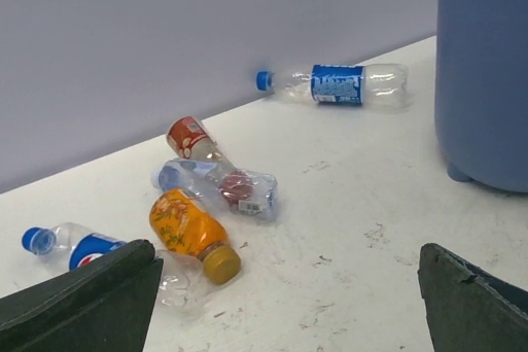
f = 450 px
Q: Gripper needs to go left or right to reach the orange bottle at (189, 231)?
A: left
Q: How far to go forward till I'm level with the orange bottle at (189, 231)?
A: 196 millimeters
